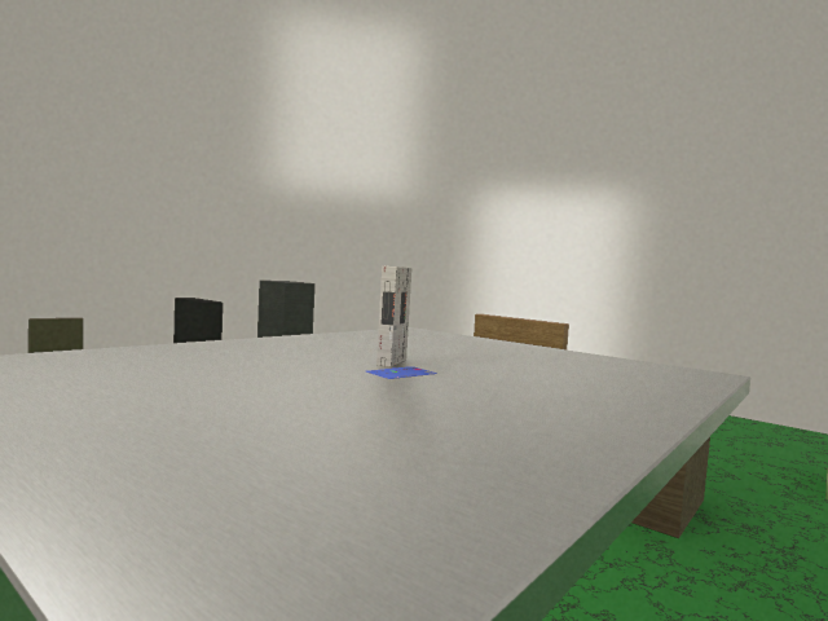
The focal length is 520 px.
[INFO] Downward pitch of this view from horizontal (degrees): 4
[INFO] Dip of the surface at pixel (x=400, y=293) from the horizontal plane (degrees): 90
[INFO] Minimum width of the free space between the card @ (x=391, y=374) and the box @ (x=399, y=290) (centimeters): 1.0
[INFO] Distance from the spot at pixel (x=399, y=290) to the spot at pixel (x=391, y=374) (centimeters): 13.0
